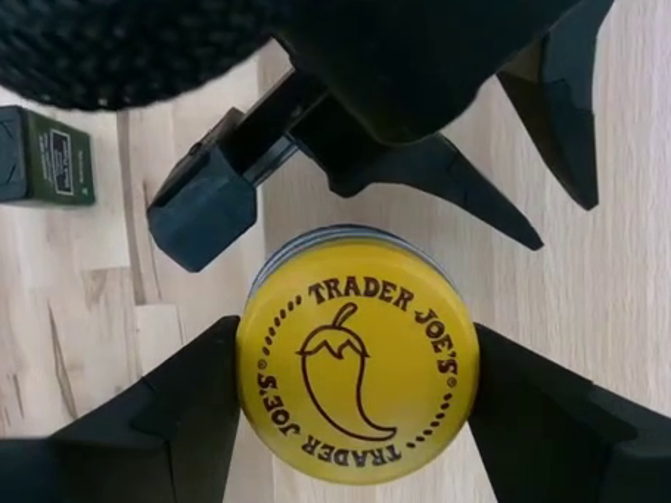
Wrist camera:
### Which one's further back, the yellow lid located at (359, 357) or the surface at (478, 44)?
The yellow lid located at (359, 357) is further.

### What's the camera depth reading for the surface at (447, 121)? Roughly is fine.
Estimated at 69 mm.

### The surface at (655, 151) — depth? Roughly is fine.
210 mm or so.

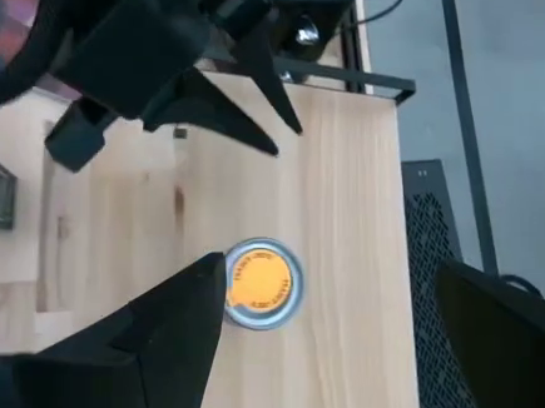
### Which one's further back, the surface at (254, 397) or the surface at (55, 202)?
The surface at (55, 202) is further.

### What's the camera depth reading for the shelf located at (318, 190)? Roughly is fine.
Estimated at 349 mm.

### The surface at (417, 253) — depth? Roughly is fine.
744 mm or so.

